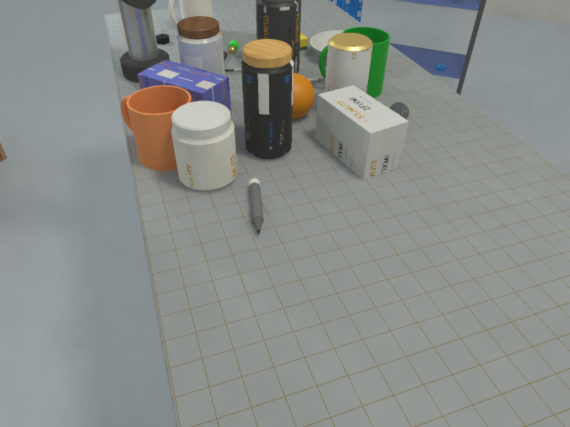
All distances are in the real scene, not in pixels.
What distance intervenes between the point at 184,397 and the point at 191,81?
46.1 centimetres

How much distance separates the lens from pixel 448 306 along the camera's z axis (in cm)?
47.1

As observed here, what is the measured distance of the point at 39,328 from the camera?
1271 millimetres

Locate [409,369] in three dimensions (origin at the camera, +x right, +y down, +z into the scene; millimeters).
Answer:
(111, 140, 417)

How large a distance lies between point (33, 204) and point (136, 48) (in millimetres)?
1094

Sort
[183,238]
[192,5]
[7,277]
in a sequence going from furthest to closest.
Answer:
[7,277] > [192,5] > [183,238]

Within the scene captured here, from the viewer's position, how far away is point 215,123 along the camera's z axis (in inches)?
21.94

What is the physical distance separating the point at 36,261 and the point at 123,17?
96.6 centimetres

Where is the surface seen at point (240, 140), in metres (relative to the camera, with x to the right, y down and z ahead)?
(-0.068, -0.111, 0.706)

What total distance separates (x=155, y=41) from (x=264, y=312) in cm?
59.6

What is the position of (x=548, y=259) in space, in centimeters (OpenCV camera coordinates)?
(29.5, 5.1, 52.2)

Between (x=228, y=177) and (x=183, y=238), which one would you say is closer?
(x=183, y=238)

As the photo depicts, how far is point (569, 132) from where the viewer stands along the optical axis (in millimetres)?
2091

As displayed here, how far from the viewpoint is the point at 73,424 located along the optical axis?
3.520 ft

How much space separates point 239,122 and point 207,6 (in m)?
0.40

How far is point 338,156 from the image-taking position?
667 mm

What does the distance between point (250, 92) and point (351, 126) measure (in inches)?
5.47

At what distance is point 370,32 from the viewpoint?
809 mm

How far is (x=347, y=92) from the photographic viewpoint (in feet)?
2.19

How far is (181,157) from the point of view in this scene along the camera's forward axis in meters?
0.58

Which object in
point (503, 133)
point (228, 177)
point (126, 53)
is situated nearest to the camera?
point (228, 177)

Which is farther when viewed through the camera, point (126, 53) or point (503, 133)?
point (126, 53)
